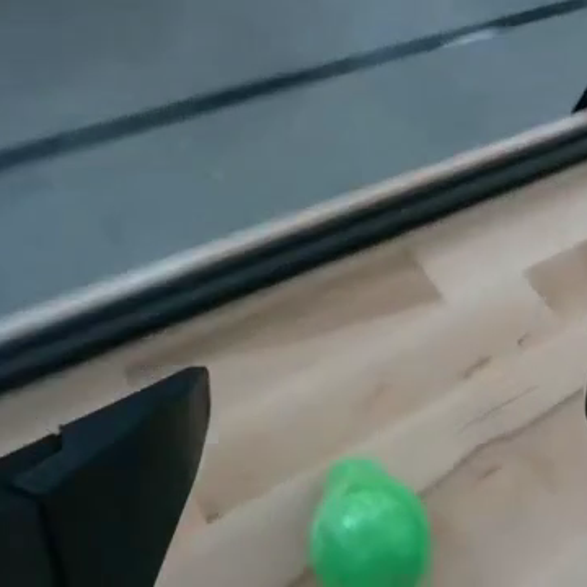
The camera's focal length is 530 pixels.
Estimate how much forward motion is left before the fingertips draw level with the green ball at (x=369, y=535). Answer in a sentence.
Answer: The forward offset of the green ball at (x=369, y=535) from the gripper's fingertips along the tool axis is 6.1 centimeters.
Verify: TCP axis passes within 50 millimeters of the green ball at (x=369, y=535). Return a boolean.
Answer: false
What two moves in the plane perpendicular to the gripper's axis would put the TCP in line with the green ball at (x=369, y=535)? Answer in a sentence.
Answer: Move the gripper 0.4 centimeters to the left and 9.7 centimeters down.
